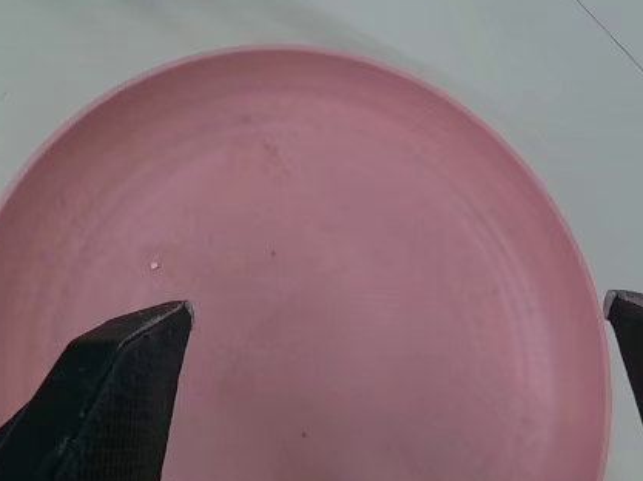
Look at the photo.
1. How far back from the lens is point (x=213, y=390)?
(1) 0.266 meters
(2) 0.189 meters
(2)
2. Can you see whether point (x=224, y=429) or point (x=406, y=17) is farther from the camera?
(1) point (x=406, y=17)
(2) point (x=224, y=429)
(1)
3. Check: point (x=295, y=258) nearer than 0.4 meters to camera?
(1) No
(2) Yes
(2)
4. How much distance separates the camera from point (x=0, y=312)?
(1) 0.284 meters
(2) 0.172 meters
(2)
